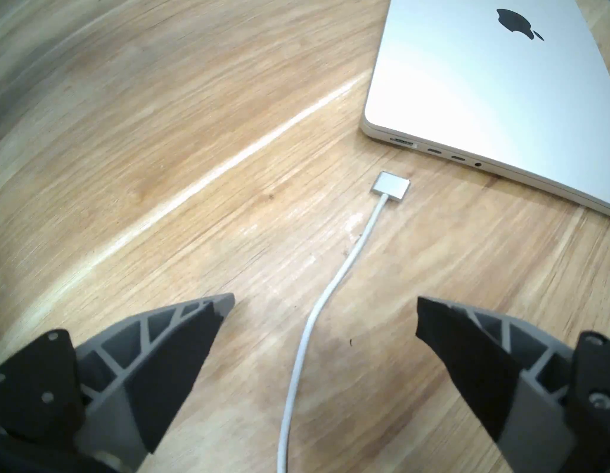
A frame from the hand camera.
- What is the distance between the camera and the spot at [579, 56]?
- In this image, the depth of the spot at [579, 56] is roughly 18.6cm.
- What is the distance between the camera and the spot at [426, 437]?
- In this image, the depth of the spot at [426, 437] is roughly 12.5cm.
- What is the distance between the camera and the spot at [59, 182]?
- In this image, the depth of the spot at [59, 182] is roughly 15.6cm.
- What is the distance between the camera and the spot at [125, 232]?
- In this image, the depth of the spot at [125, 232] is roughly 14.9cm.
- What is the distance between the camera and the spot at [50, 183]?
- In this image, the depth of the spot at [50, 183] is roughly 15.6cm.
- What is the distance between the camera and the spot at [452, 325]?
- In this image, the depth of the spot at [452, 325] is roughly 8.6cm.
